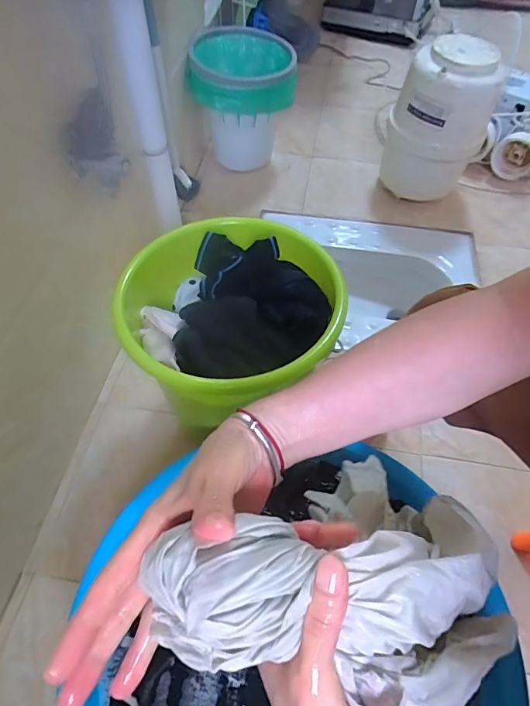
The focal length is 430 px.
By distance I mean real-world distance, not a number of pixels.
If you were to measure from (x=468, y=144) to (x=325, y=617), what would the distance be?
3.921 feet

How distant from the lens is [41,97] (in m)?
0.597

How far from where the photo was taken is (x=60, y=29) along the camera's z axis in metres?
0.573

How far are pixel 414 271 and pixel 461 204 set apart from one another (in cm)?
26.2

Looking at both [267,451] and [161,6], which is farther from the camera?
[161,6]

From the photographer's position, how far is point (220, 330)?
0.591 meters

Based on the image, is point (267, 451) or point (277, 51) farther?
point (277, 51)

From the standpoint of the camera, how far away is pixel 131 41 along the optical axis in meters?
0.669

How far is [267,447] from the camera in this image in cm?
29.4

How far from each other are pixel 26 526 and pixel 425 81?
3.801ft

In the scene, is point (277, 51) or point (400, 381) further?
point (277, 51)

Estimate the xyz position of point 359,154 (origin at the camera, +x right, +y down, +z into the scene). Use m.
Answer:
(0.283, -0.593, 1.289)

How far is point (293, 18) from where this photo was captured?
55.11 inches

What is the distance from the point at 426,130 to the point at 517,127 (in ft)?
1.144

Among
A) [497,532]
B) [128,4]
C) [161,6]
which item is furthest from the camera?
[161,6]

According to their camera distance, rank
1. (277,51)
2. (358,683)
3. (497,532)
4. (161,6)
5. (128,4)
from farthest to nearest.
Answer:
(277,51)
(161,6)
(497,532)
(128,4)
(358,683)

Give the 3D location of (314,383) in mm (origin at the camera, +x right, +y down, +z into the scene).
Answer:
(35, 22, 309)

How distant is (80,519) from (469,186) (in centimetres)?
127.3

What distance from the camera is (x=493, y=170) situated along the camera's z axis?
1269mm

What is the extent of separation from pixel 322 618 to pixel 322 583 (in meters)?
0.016

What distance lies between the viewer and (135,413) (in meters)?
0.839

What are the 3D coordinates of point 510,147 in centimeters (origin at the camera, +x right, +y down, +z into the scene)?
(66.6, -55.8, 117.2)

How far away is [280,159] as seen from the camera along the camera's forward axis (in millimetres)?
1254
